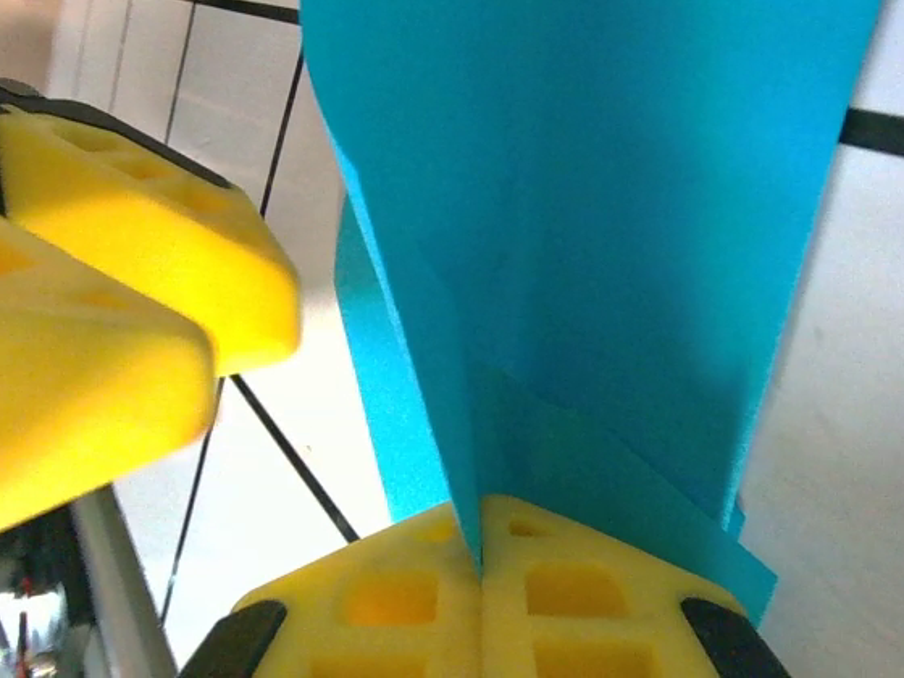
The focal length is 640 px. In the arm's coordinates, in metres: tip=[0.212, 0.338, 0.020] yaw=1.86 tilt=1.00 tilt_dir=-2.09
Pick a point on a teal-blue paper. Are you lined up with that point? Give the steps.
Teal-blue paper: at (581, 100)
Where the gripper would land, going straight down: (524, 524)
Error right in the image ≈ 0.021 m
Error up in the image ≈ 0.060 m
Image right, in the arm's axes = (cos(yaw), sin(yaw)) = (cos(1.86), sin(1.86)) = (-0.285, 0.958)
Image up, in the arm's axes = (-sin(yaw), cos(yaw)) = (-0.958, -0.285)
Move = error right × image right + error up × image up = 0.021 × (-0.285, 0.958) + 0.060 × (-0.958, -0.285) = (-0.063, 0.003) m
New position = tip + move = (0.212, 0.338) + (-0.063, 0.003) = (0.149, 0.341) m
Distance to move = √((-0.063)² + 0.003²) = 0.063 m
Lined up (within 0.02 m)? 0.063 ≥ 0.02, so no
